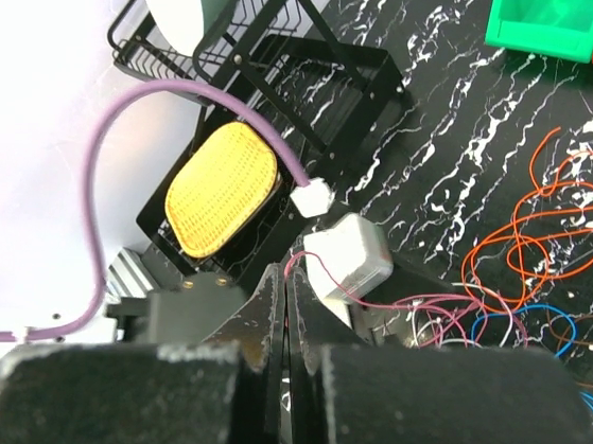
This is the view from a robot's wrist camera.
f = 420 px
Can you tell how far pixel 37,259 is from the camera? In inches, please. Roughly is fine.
approx. 27 in
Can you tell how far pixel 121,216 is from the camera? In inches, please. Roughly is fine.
approx. 30 in
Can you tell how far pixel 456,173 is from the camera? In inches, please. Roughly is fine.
approx. 20 in
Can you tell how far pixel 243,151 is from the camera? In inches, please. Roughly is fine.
approx. 25 in
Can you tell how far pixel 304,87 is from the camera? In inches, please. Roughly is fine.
approx. 27 in
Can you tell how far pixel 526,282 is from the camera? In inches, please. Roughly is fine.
approx. 17 in
